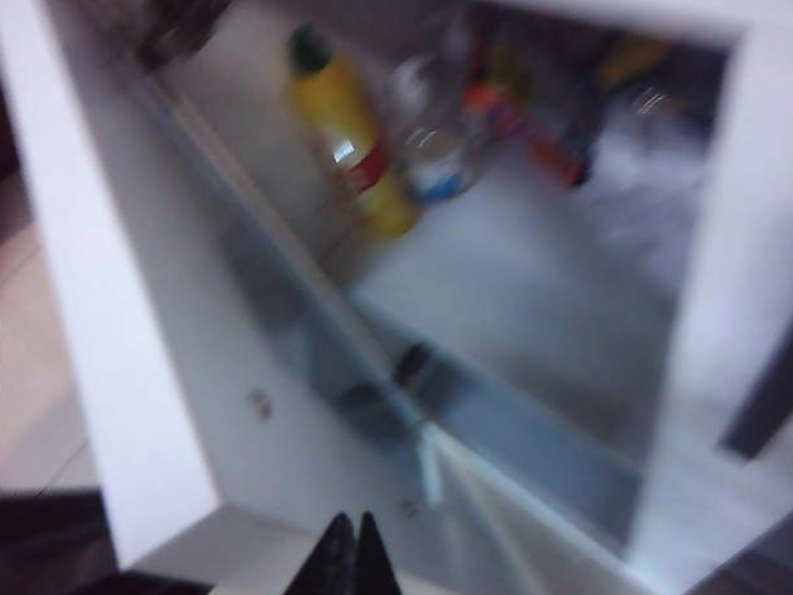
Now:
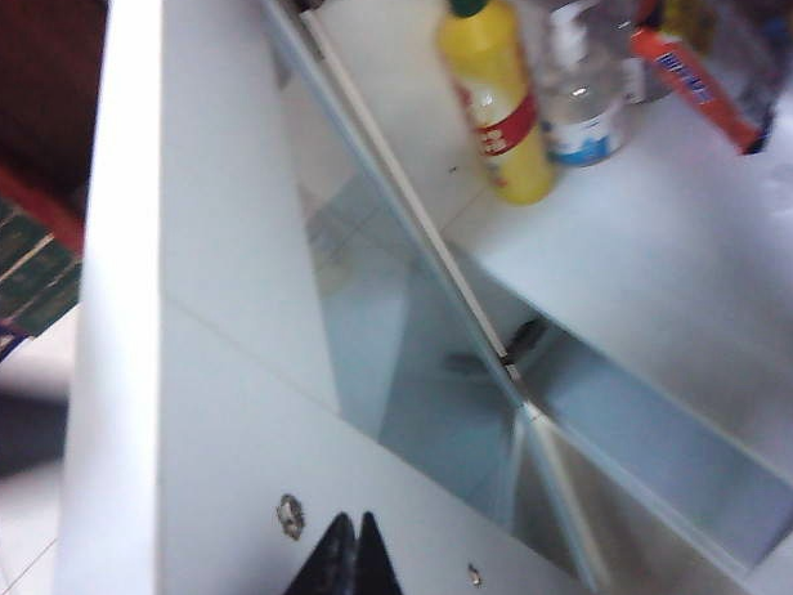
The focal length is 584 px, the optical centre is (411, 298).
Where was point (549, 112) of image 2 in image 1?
[403, 154]
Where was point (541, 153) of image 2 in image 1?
[400, 190]
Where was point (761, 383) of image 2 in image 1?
[601, 383]
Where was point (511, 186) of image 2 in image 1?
[377, 220]
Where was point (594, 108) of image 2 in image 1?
[443, 149]
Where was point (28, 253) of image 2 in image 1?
out of view
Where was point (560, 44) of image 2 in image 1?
[406, 95]
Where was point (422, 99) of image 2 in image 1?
[282, 147]
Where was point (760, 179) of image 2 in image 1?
[591, 204]
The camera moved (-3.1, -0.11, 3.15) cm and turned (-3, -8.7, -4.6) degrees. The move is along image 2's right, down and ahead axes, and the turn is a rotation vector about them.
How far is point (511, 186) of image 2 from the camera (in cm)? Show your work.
Same point in image 1: (377, 220)
Lens distortion: small
With the camera's turn undone = (377, 220) rotated by (3, 8.7, 4.6) degrees = (474, 189)
Parallax in x = 474 - 511 = -37 px
Pixels from centre = 474 - 411 = 63 px
Depth = (focal length · move right - pixels from centre · move ahead) / parallax = (584 · (-3.1) - 63 · 3.15) / (-37) = (-1810.4 - 198.45) / (-37) = -2008.85 / (-37) = 54.3 cm
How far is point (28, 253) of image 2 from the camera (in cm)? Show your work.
Same point in image 1: out of view, so can't triangulate
Depth by eye ≈ 149.2 cm
